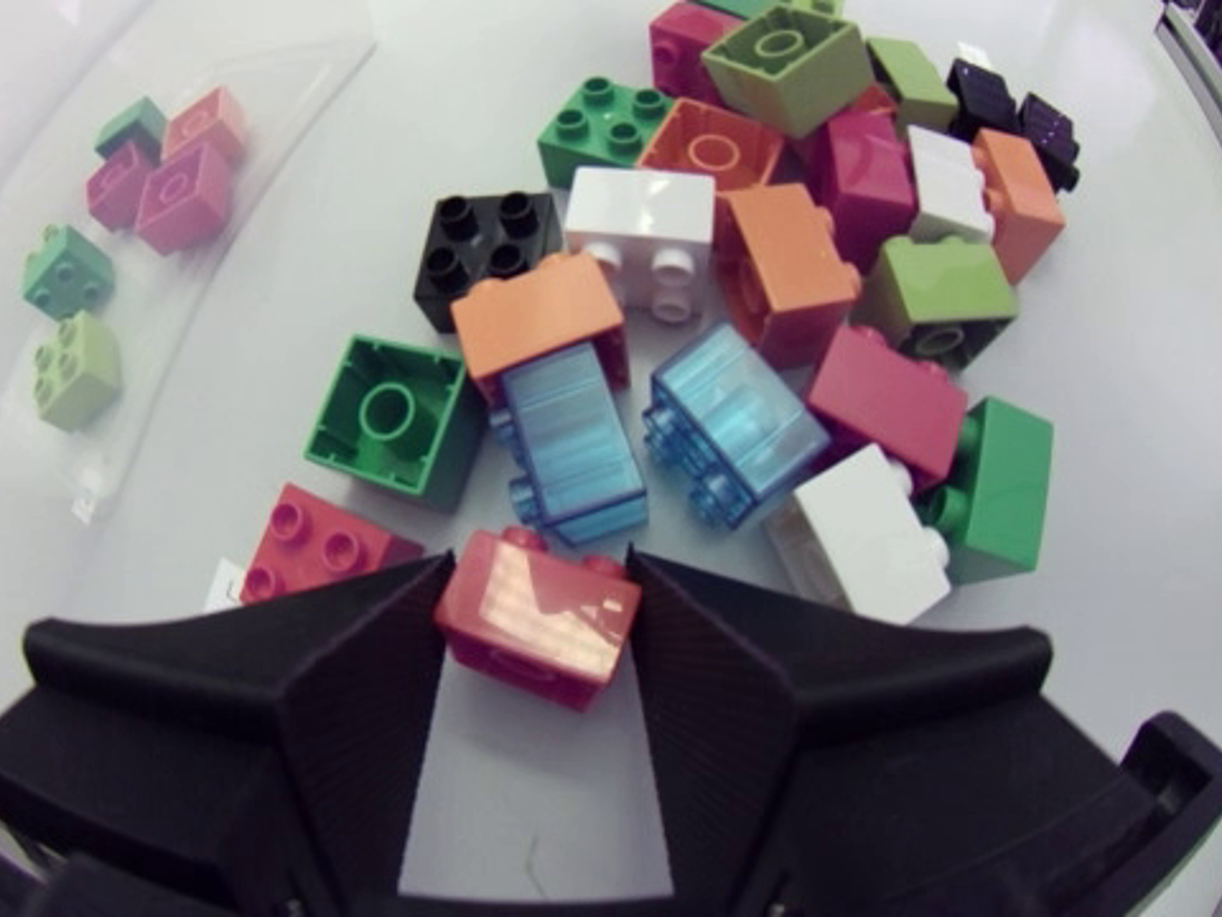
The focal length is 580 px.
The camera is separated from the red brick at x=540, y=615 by 3.5in.
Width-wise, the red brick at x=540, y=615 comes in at 1.2in.
